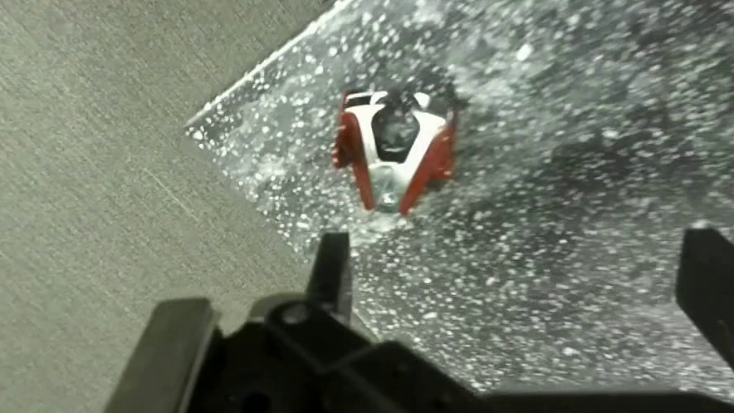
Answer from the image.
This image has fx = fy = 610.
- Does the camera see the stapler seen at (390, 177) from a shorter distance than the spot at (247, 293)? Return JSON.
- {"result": true}
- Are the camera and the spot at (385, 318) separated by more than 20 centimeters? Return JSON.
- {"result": true}
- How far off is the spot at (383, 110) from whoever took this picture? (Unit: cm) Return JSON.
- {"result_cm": 24.4}
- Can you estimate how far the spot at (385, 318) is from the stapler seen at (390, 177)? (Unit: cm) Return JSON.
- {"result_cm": 7.8}
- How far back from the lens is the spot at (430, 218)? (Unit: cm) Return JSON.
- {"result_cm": 26.7}
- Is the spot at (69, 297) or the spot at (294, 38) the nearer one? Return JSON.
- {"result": "spot at (294, 38)"}
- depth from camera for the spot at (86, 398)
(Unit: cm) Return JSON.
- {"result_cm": 163.6}
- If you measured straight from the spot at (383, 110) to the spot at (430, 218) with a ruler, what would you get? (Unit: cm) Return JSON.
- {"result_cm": 5.4}
